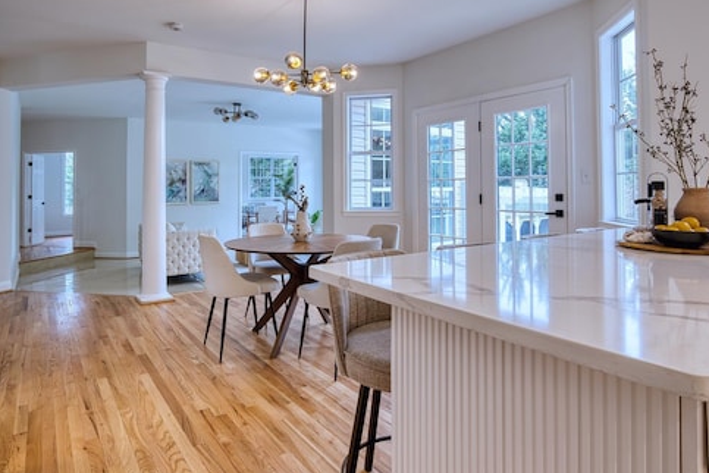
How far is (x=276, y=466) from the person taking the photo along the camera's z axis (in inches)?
77.5

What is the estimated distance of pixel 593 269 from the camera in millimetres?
1217

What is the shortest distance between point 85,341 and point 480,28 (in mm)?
4300

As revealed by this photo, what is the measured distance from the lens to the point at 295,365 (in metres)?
3.24

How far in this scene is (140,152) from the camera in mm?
9199

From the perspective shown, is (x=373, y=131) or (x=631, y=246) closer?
(x=631, y=246)

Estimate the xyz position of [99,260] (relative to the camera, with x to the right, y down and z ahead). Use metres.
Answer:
(-4.61, 0.44, 8.76)

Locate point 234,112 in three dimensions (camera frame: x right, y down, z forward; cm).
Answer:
(-185, -189, 760)

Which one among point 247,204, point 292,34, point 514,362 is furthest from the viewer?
point 247,204

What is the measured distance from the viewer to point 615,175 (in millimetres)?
3862

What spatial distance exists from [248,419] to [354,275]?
5.19 feet

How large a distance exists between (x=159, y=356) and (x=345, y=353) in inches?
93.0

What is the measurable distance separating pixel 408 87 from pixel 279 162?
5.33 meters

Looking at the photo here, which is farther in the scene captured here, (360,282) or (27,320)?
(27,320)

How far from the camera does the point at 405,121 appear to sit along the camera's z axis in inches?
224

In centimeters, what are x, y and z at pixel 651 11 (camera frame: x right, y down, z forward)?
(173, -131, 301)

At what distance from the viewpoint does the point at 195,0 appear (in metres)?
3.93

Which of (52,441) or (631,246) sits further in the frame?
(52,441)

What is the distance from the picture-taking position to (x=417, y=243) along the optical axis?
219 inches

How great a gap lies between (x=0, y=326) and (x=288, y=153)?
7103mm

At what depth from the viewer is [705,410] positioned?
1.97ft

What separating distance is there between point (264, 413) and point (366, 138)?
13.1 feet

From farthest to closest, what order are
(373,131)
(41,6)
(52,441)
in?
(373,131) → (41,6) → (52,441)
